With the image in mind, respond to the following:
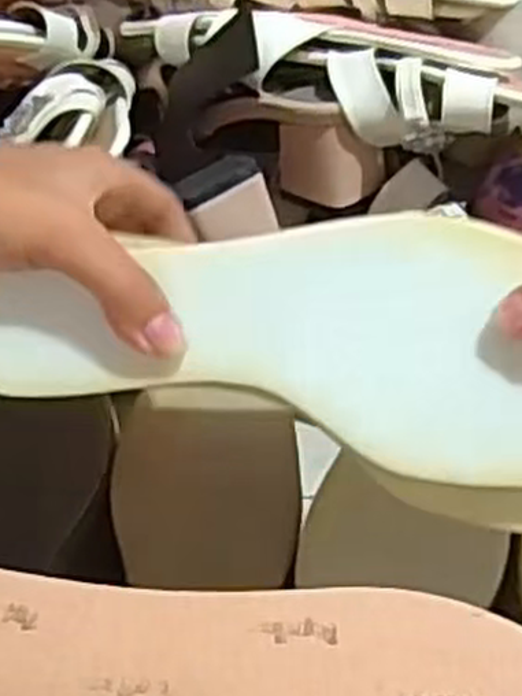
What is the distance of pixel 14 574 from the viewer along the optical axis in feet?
1.004

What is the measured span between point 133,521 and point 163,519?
14 millimetres

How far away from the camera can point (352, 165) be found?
57.9 cm

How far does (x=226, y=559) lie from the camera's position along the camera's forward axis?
0.461 meters

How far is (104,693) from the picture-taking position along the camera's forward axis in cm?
28.6

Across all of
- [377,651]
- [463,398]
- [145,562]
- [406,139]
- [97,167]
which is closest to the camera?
[377,651]

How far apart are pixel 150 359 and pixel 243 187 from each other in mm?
192

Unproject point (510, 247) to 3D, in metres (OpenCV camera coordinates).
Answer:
(0.079, -0.031, 0.336)

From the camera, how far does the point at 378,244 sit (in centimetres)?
34.2

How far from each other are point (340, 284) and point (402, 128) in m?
0.231

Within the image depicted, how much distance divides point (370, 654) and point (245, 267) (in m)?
0.132

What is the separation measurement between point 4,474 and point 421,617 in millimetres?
224

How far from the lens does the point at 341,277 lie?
34.4 cm

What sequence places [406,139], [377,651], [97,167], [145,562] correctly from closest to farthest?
[377,651]
[97,167]
[145,562]
[406,139]

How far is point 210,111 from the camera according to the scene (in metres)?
0.609

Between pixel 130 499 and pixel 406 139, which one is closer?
pixel 130 499

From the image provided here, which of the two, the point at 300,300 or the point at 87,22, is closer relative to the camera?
the point at 300,300

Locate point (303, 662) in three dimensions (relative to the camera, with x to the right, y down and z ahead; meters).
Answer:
(0.012, 0.090, 0.290)

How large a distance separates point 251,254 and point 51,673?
0.149 metres

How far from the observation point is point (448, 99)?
1.764ft

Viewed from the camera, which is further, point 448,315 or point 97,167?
point 97,167

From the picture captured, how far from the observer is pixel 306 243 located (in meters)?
0.347

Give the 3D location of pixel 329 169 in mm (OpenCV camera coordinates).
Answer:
(37, -97, 580)
